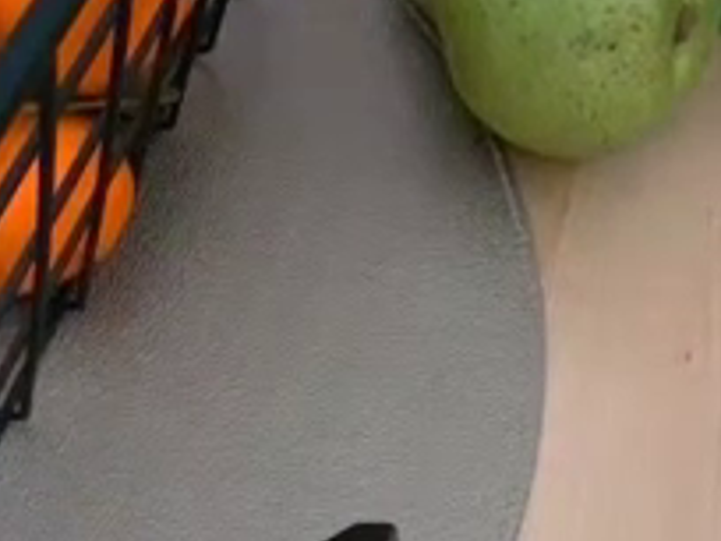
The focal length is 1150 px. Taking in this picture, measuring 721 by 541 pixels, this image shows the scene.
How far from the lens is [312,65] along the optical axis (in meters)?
0.329

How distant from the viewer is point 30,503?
0.796 feet

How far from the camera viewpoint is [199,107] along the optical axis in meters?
0.315

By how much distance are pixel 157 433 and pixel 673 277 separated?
0.442 ft

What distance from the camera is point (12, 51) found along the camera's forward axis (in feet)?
0.478

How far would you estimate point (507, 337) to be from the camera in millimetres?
277

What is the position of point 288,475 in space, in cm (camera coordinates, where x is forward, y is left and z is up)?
(25.0, 1.5, -4.5)

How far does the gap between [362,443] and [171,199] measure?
0.082 metres

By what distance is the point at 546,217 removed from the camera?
11.89 inches

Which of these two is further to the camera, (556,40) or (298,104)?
(298,104)

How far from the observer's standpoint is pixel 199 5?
290 mm

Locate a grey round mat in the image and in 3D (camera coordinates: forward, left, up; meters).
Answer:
(213,422), at (0.257, 0.031, -0.034)

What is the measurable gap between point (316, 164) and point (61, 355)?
3.25 inches

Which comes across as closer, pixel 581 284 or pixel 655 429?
pixel 655 429

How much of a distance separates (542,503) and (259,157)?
11.8 cm

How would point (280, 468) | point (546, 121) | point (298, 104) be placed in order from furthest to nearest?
point (298, 104)
point (546, 121)
point (280, 468)

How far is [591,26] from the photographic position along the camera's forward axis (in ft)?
0.869

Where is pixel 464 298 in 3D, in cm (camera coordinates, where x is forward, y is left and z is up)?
(28.3, -2.7, -0.7)
